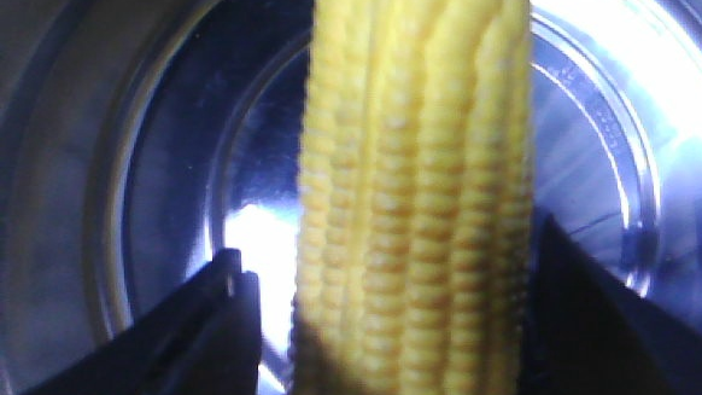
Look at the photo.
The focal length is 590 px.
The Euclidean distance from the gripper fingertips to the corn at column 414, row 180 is 3 centimeters.
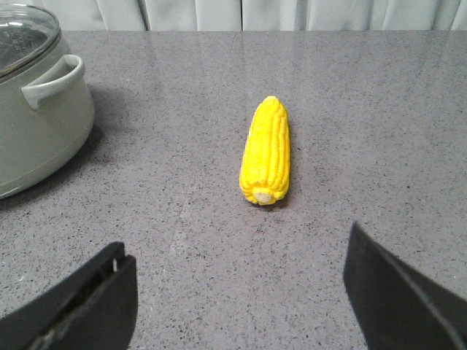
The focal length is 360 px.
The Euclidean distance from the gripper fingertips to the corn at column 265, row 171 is 24 centimeters.
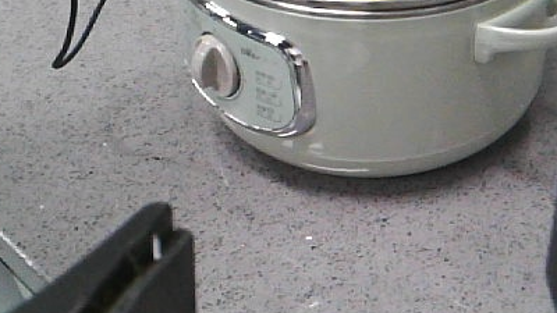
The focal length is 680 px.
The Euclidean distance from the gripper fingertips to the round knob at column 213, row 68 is 30 centimeters.
